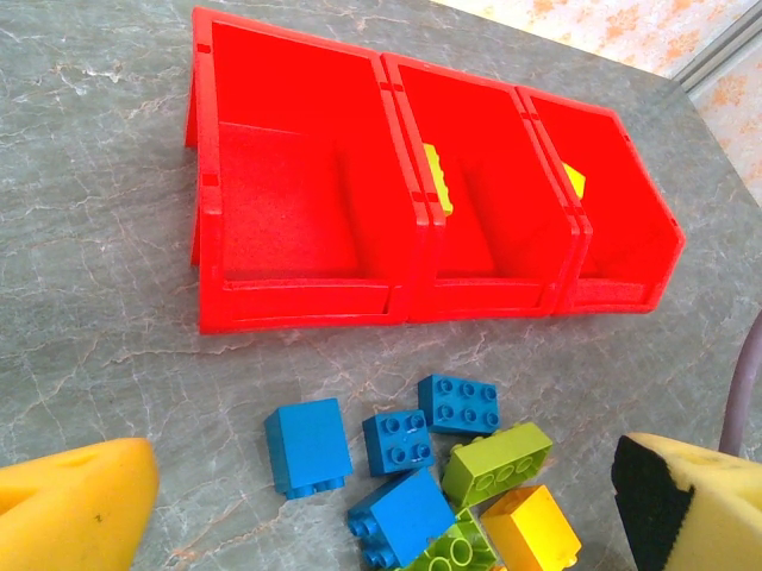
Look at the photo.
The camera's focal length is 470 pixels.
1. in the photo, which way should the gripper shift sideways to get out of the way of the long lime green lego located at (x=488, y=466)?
Left
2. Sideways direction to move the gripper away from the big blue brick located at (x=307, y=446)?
Right
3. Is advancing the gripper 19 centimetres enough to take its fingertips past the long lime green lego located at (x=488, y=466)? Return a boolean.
True
